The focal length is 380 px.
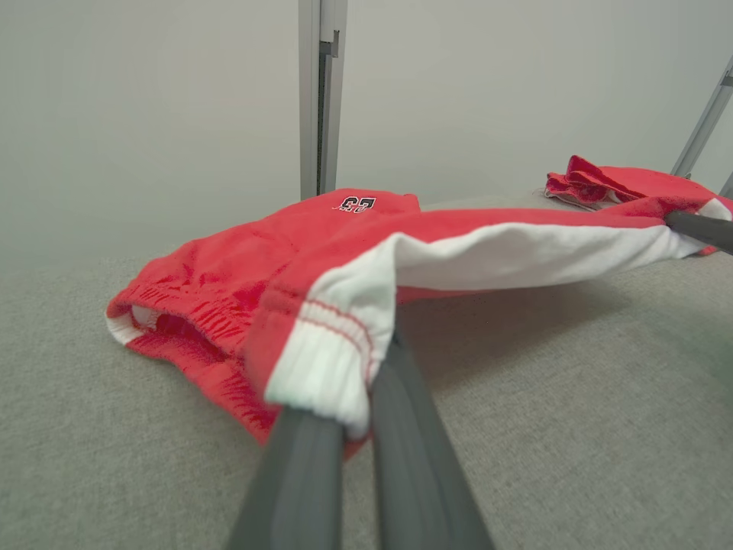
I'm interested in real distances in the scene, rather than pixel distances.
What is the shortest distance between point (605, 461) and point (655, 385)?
2.79 inches

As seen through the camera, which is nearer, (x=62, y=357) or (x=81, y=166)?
(x=62, y=357)

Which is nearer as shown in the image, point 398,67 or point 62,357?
point 62,357

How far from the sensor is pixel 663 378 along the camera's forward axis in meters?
0.219

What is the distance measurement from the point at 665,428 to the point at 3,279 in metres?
0.433

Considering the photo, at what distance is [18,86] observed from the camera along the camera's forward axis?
40.6 cm

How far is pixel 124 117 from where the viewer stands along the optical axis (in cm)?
46.9

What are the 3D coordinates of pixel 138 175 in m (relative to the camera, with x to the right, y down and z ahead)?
(-0.318, -0.139, 0.516)

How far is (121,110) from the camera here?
463mm

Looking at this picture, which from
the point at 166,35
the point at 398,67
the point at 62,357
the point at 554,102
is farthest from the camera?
the point at 554,102

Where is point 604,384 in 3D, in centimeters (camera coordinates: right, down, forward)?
(13.4, 6.2, 21.0)

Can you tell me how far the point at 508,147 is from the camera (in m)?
0.771

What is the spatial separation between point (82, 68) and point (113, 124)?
0.068 meters

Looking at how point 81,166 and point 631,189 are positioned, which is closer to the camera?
point 631,189

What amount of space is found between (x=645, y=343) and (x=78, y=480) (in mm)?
314

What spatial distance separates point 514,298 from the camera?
0.264m

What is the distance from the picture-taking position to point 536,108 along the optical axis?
2.425 feet

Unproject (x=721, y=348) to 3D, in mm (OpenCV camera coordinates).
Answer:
(239, 50, 245)

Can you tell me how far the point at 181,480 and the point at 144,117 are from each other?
0.486 metres

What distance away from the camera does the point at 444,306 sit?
0.821 ft

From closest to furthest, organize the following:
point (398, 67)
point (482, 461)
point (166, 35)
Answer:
point (482, 461) < point (166, 35) < point (398, 67)

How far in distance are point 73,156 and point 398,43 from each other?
0.481 meters

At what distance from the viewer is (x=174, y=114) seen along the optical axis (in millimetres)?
490
